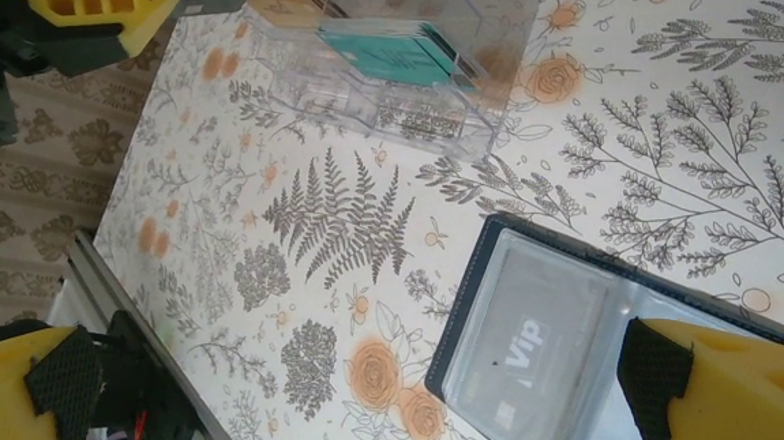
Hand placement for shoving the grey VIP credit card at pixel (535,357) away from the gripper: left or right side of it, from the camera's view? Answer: left
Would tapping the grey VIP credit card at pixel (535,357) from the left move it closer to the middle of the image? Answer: no
